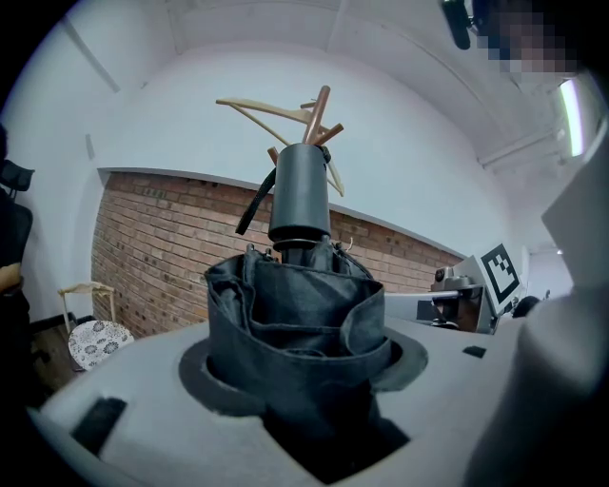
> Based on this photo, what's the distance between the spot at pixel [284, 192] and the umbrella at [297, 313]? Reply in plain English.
I'd say 8.3 cm.
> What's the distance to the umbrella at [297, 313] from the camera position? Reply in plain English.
Looks like 6.9 cm.
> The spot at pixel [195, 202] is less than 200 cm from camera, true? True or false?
true
